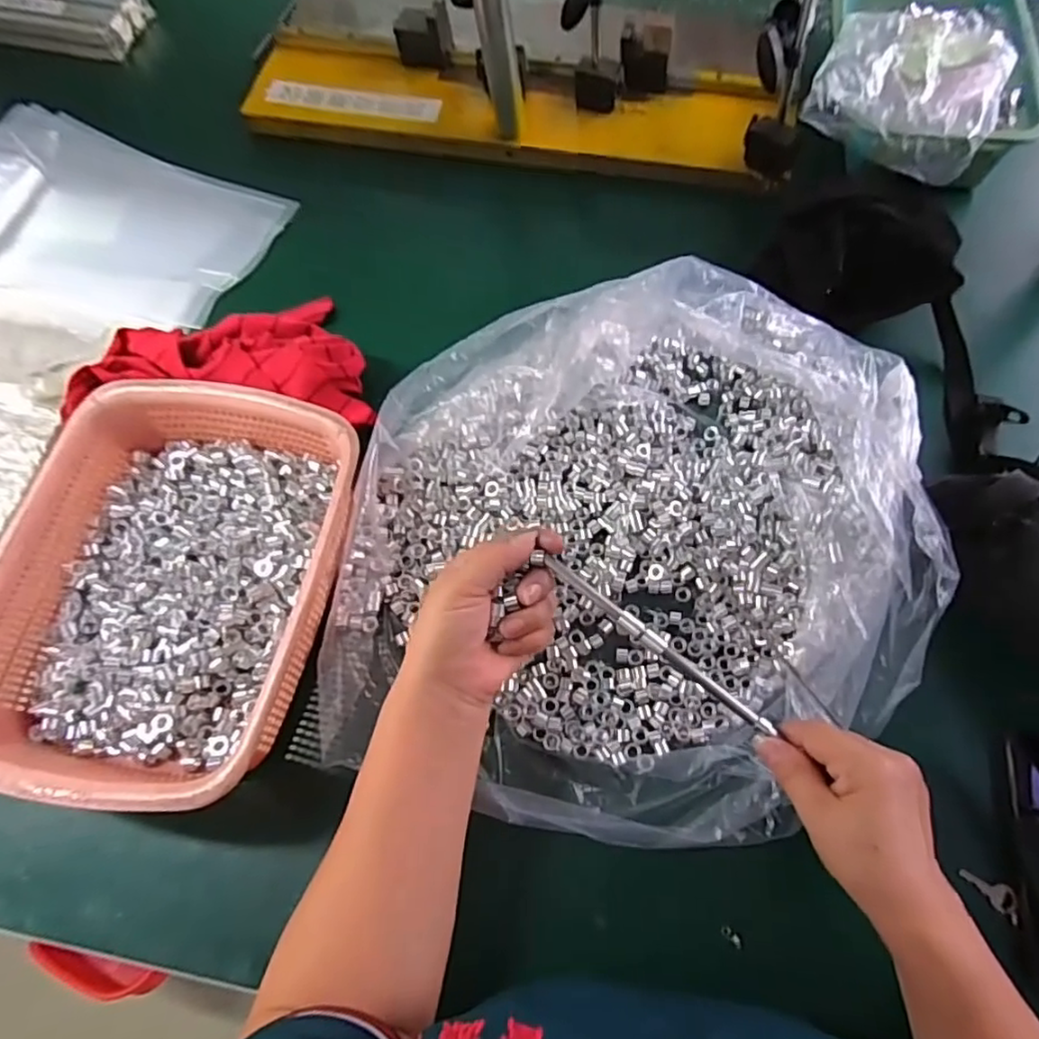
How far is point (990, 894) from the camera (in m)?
0.425
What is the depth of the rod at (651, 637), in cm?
41.0
